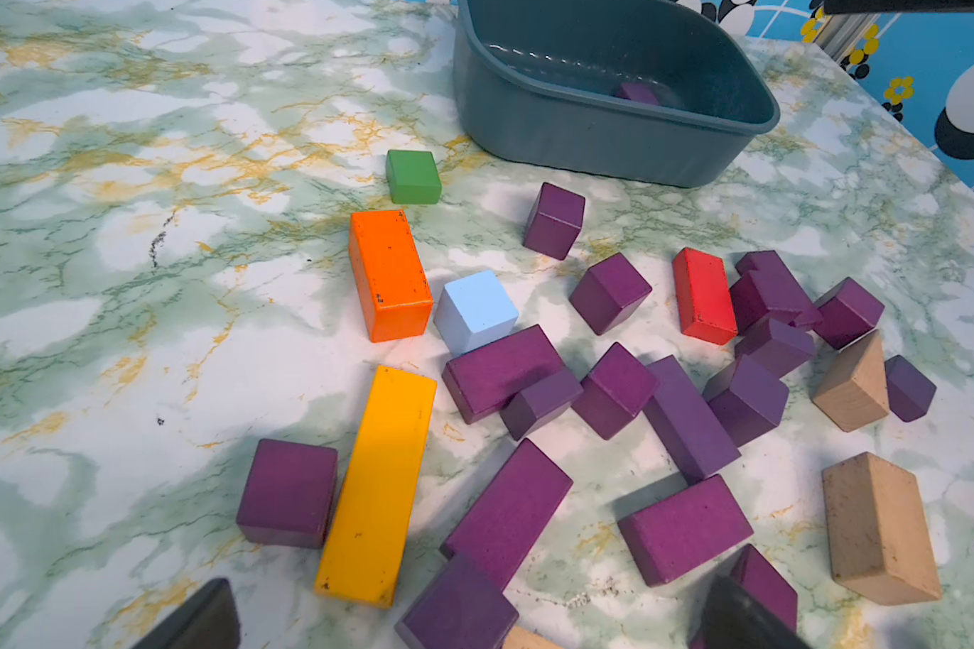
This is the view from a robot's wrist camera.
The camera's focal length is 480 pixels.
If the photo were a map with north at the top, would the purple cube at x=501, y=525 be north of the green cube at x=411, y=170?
no

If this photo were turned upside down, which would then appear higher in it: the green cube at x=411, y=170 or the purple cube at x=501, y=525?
the purple cube

